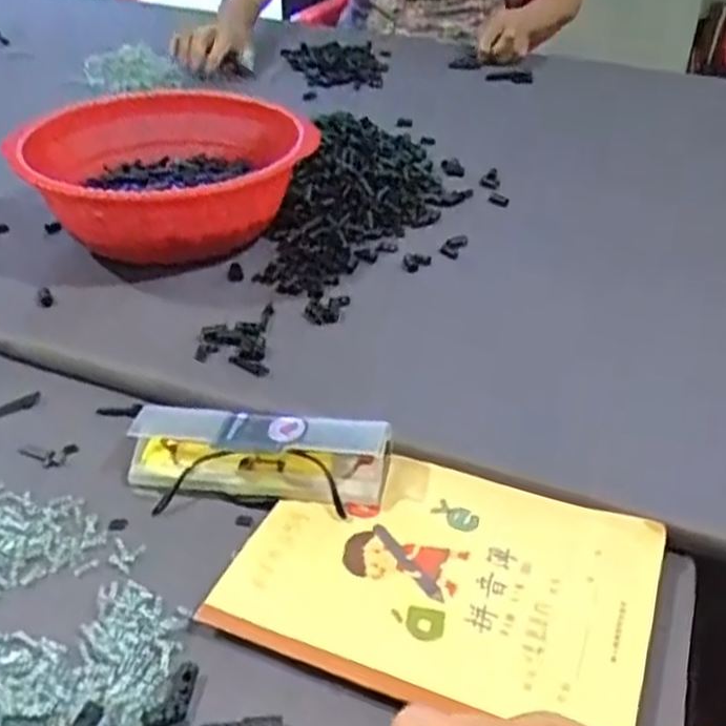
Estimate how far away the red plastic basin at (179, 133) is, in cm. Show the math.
Endpoints: (0, 146), (318, 146)
Physical size ≈ 27.1 cm
Size in pixels = 318 - 0 = 318 px
Focal length ≈ 800 px
Depth = focal length × physical size / size in pixels = 800 × 27.1 / 318 = 68.2 cm
